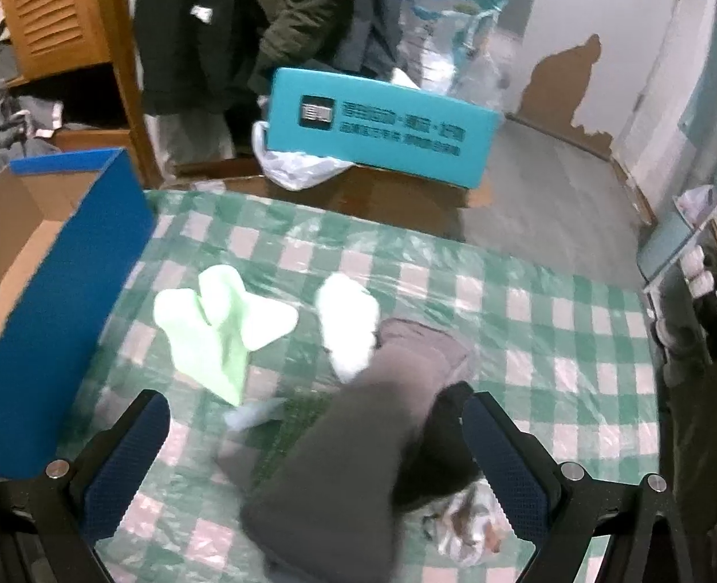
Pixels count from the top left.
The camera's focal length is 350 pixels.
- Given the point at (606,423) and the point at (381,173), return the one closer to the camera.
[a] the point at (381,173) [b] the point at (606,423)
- b
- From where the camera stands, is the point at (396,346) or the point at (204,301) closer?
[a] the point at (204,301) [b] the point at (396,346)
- b
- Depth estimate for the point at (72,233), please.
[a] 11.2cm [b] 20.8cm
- b
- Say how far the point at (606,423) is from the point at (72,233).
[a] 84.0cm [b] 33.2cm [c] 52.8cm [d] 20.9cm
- c
